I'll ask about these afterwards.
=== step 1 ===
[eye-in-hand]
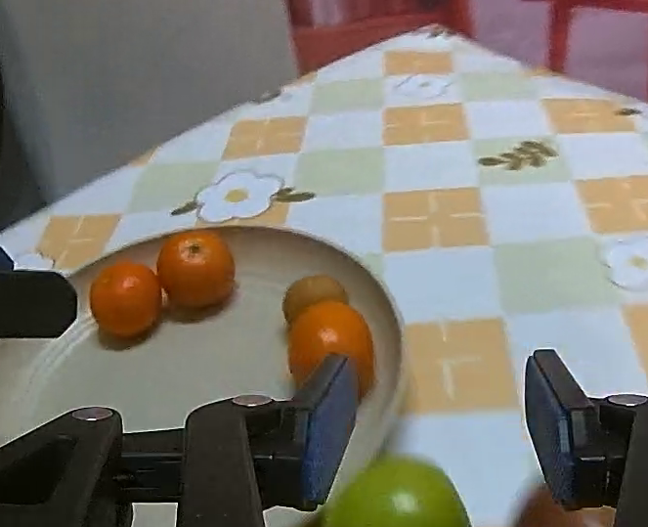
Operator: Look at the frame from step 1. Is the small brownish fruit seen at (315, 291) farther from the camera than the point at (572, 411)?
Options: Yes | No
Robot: Yes
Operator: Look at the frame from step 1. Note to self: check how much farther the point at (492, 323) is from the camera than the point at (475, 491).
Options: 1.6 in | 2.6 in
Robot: 2.6 in
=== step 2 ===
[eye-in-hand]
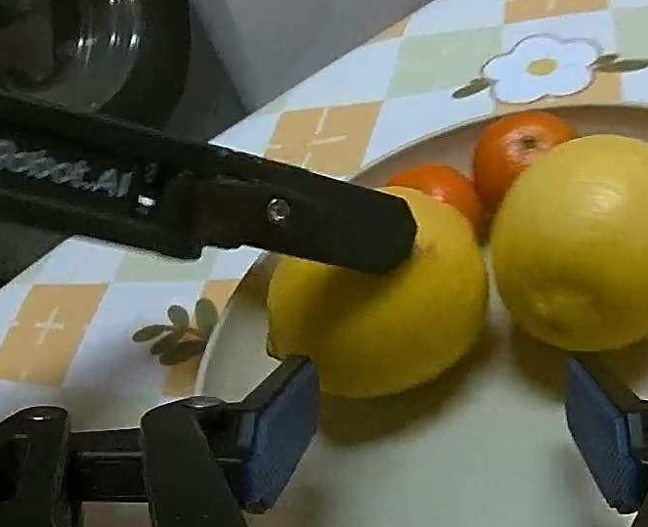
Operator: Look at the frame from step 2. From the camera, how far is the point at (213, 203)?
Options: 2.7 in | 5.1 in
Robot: 5.1 in
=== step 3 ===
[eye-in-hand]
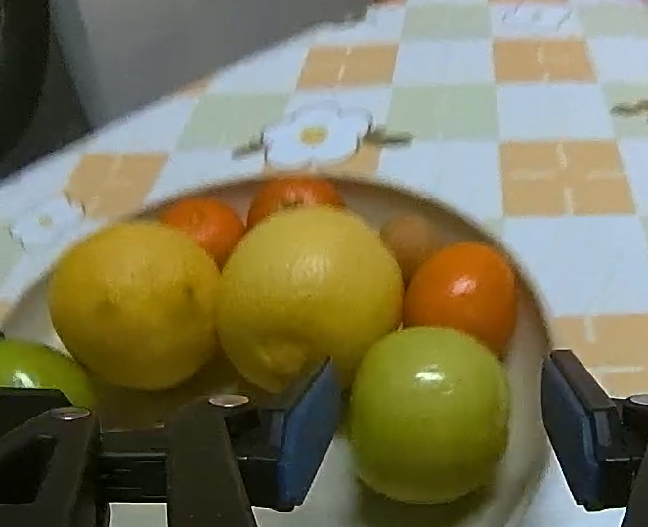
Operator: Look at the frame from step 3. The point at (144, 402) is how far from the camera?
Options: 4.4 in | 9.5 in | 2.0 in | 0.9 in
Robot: 9.5 in
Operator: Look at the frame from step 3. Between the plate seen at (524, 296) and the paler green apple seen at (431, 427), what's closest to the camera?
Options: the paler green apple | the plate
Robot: the paler green apple
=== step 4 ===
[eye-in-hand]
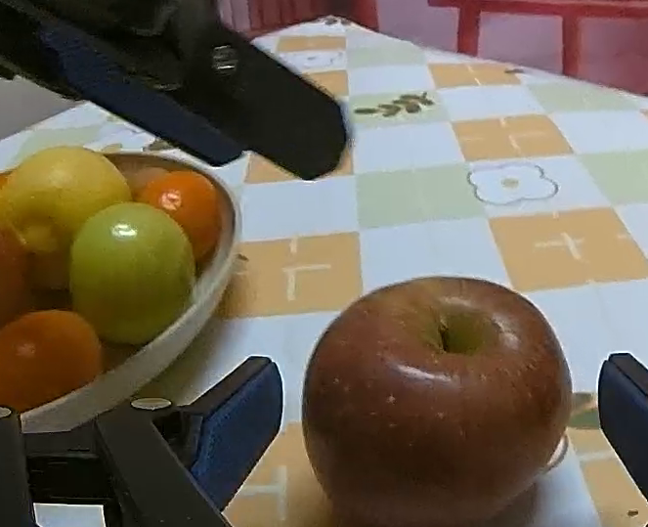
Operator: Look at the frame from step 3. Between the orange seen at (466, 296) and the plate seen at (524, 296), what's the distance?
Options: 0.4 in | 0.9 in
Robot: 0.9 in
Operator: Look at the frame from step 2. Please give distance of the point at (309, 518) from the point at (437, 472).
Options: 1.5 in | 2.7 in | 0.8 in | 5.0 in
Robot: 1.5 in
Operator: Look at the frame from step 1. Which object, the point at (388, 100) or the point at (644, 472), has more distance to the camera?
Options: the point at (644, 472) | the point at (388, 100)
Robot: the point at (388, 100)
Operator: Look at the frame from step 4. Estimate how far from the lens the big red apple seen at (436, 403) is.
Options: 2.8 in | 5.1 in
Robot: 5.1 in
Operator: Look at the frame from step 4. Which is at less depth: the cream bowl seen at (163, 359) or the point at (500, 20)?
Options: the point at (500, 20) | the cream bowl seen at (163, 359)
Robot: the cream bowl seen at (163, 359)
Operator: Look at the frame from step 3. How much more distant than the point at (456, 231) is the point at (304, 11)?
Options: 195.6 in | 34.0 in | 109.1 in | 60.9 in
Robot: 34.0 in
